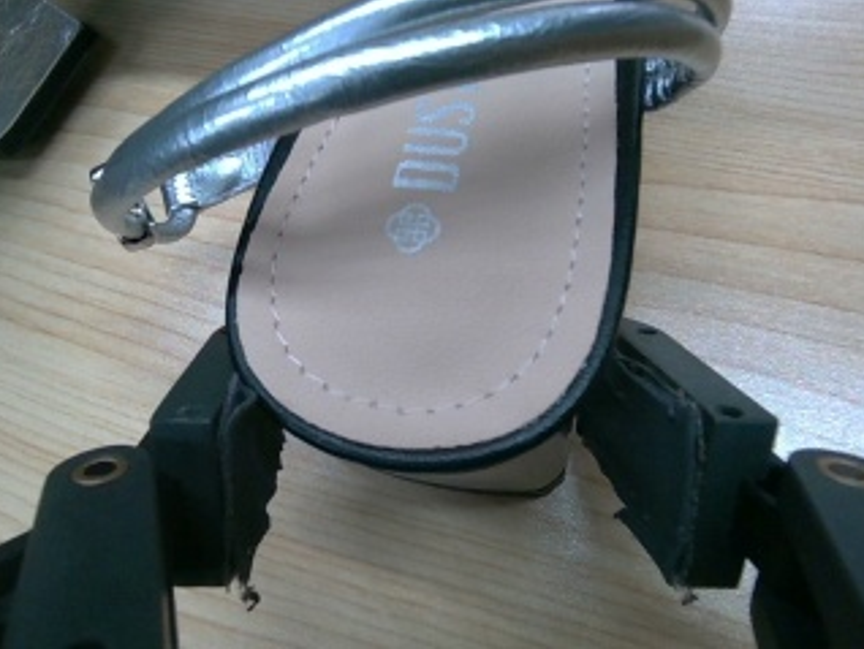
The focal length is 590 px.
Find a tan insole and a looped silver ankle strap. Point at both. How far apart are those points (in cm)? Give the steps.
Tan insole: pixel (419, 289), depth ≈ 7.1 cm
Looped silver ankle strap: pixel (392, 47), depth ≈ 5.2 cm
Difference in the image plane ≈ 2.0 cm
Depth difference = 7.1 − 5.2 = 1.9 cm
Straight-line distance = √(difference in the image plane² + depth difference²) = √(2.0² + 1.9²) = 2.8 cm
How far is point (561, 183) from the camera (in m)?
0.070
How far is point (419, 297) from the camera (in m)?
0.070
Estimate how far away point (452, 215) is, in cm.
7.3
